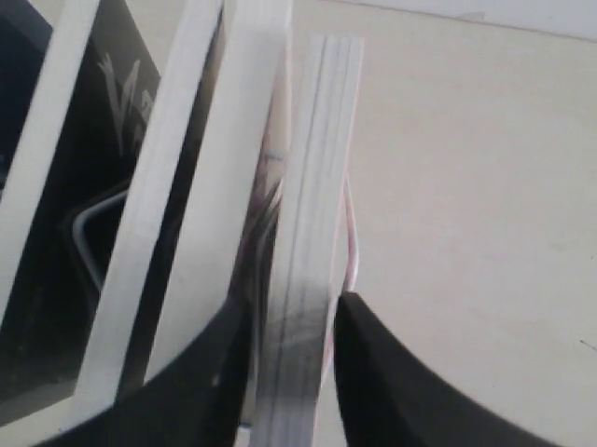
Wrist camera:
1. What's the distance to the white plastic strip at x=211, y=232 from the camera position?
Seen from the camera, the white plastic strip at x=211, y=232 lies at a depth of 13.0 cm.
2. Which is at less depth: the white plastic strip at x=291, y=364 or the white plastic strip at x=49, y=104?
Out of the white plastic strip at x=291, y=364 and the white plastic strip at x=49, y=104, closest to the camera is the white plastic strip at x=291, y=364.
